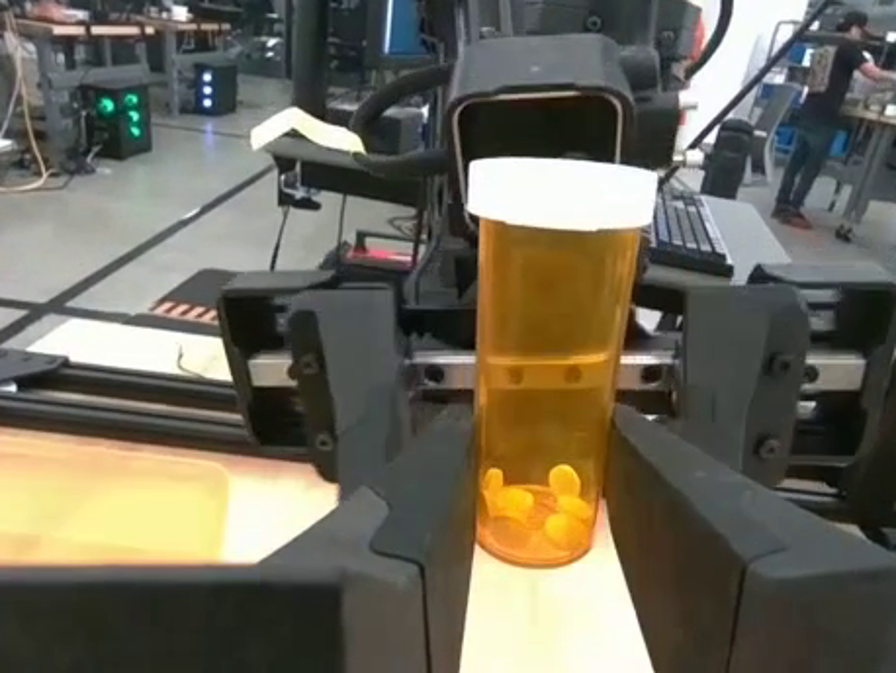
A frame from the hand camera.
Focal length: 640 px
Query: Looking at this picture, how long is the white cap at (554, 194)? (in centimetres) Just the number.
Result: 2.4
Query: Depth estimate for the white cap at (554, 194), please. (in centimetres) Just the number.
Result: 7.8
